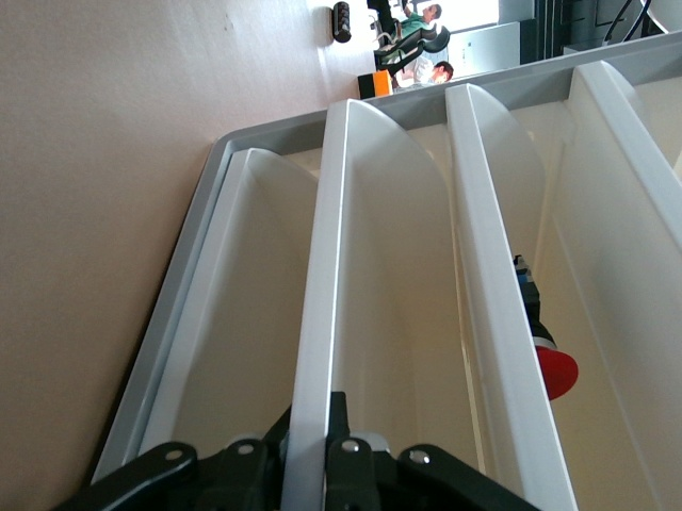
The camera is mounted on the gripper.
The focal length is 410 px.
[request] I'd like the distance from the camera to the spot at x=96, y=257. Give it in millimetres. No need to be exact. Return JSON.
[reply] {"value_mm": 161}
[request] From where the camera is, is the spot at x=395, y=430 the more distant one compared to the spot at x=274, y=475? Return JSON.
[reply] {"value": true}
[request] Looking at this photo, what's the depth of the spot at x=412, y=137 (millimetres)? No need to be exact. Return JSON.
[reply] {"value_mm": 245}
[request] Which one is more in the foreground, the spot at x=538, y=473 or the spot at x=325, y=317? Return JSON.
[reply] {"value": "spot at x=538, y=473"}
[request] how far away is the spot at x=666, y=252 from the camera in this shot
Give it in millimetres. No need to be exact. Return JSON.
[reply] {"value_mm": 149}
